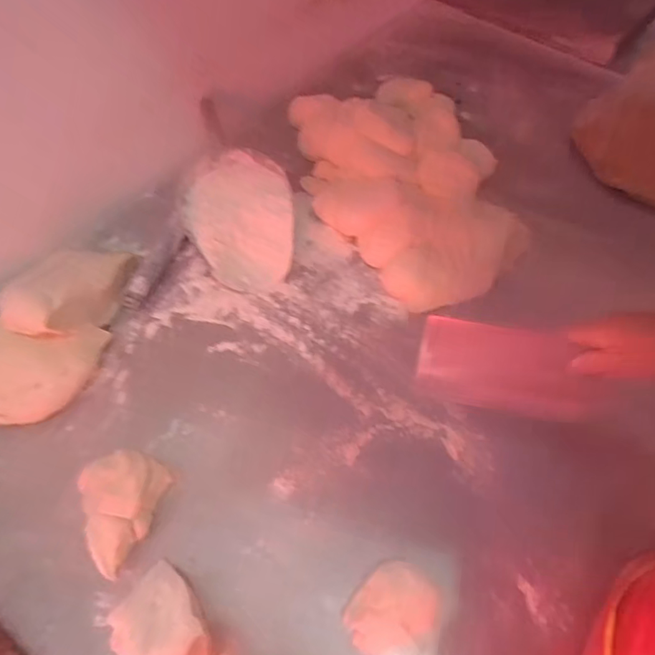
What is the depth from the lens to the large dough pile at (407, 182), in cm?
70.1
